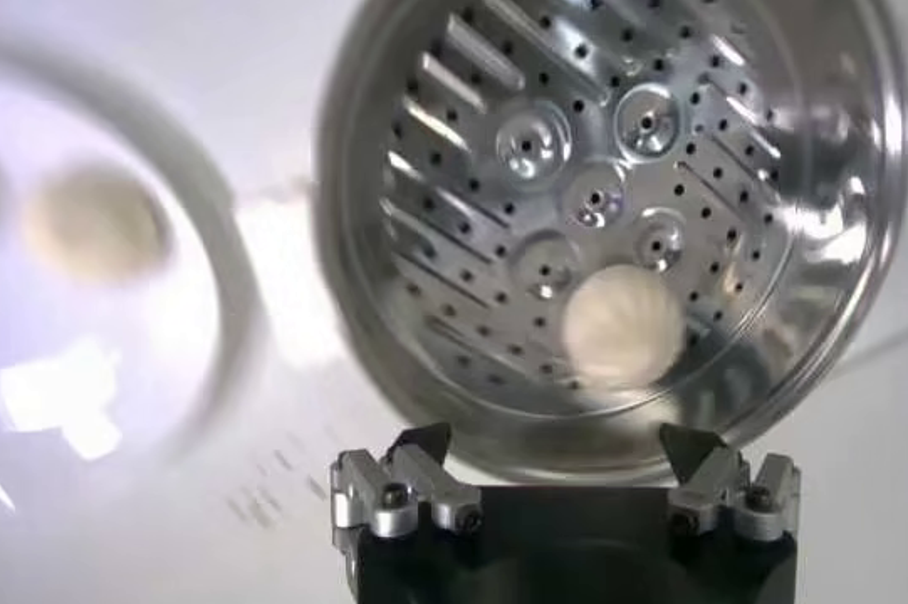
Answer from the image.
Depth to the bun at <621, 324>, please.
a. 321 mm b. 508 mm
a.
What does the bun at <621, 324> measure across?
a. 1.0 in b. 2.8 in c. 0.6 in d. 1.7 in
b.
